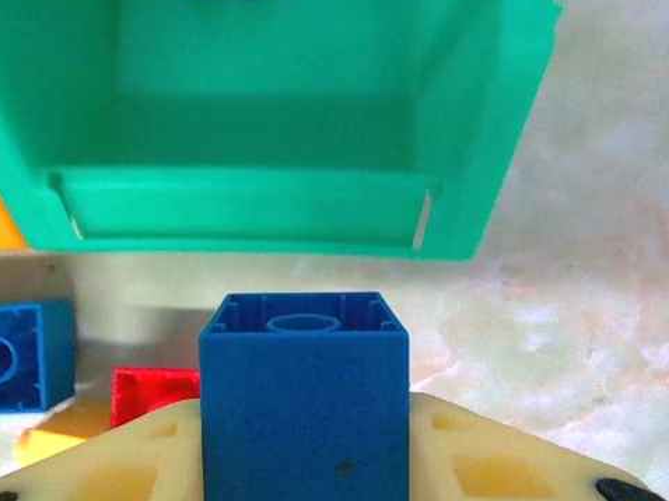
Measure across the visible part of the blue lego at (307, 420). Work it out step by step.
True size ≈ 2.9 cm
Edges: (203, 422), (407, 419)
Size in pixels = √((407 - 203)² + (422 - 419)²) = 204 px
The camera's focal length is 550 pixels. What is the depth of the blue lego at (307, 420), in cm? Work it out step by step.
Depth = focal length · true size / size in pixels = 550 · 2.9 / 204 = 7.8 cm
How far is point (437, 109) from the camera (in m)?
0.145
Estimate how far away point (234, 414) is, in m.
0.079
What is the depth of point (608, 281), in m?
0.170
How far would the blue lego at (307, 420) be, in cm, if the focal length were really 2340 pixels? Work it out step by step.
Depth = focal length · true size / size in pixels = 2340 · 2.9 / 204 = 33.3 cm
